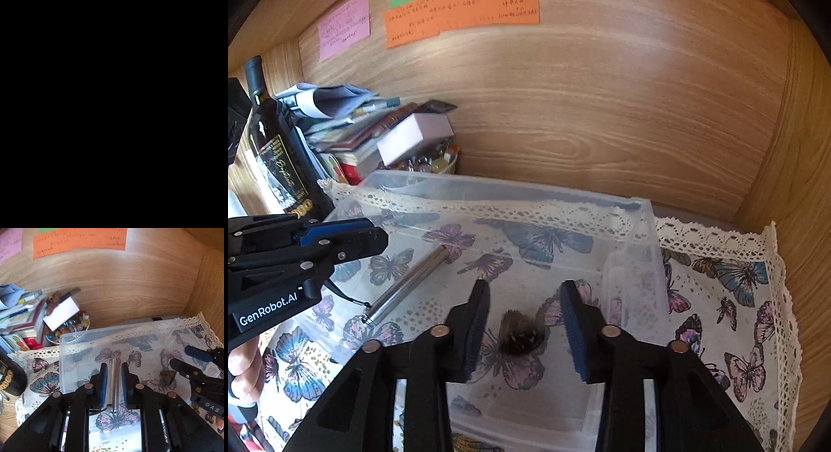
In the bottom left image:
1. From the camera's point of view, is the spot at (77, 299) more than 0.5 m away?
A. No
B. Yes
A
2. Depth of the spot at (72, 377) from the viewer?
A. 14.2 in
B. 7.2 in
B
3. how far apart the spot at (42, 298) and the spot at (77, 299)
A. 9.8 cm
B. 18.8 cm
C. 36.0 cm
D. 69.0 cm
A
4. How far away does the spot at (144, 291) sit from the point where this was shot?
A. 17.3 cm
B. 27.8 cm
B
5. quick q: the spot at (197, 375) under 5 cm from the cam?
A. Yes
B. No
B
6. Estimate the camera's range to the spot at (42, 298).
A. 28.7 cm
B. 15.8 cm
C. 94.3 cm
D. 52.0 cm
B
